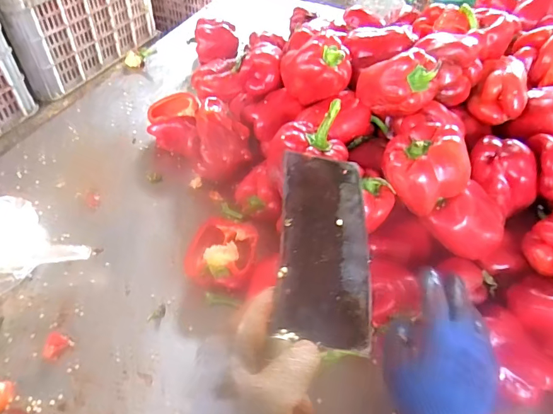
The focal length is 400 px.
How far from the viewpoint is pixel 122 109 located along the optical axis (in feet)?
2.464

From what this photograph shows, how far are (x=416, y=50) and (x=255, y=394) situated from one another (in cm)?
42.3

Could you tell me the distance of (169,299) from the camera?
0.505 metres

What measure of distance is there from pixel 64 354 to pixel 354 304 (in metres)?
0.336

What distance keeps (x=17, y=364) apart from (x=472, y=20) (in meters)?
0.725

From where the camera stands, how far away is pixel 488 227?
1.522 feet

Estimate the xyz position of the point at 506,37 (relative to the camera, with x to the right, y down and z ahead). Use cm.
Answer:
(31.7, -23.5, 55.9)

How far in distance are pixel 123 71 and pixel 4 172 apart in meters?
0.327

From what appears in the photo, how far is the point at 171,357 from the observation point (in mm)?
466

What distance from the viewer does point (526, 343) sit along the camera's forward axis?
0.430 m

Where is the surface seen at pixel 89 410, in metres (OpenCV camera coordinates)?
(-0.193, 0.210, 0.417)

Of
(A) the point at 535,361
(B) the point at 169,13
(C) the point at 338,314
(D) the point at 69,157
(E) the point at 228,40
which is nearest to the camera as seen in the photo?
(C) the point at 338,314

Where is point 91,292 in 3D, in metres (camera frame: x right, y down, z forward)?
(-0.234, 0.108, 0.511)

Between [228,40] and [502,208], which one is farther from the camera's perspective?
[228,40]

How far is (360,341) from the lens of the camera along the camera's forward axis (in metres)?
0.324

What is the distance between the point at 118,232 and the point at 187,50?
48.9 centimetres

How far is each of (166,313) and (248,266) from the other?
11.5 cm

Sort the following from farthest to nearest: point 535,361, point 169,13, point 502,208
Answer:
1. point 169,13
2. point 502,208
3. point 535,361

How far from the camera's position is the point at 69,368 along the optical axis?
44.5cm

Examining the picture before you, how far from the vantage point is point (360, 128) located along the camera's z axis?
524mm

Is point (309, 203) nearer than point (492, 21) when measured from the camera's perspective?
Yes

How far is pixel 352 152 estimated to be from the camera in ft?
1.717

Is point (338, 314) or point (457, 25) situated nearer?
point (338, 314)
